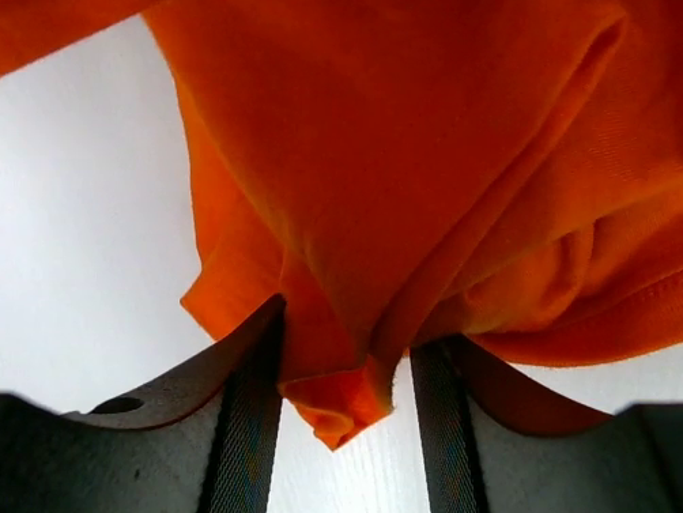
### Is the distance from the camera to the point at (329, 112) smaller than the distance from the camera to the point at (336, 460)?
yes

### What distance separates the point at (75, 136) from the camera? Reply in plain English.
It's roughly 7.3 inches from the lens.

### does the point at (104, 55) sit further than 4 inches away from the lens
yes

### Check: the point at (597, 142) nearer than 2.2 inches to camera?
no

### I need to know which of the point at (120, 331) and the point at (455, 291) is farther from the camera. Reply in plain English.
My answer is the point at (120, 331).

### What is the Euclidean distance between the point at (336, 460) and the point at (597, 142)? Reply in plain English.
Straight line: 6.1 inches.

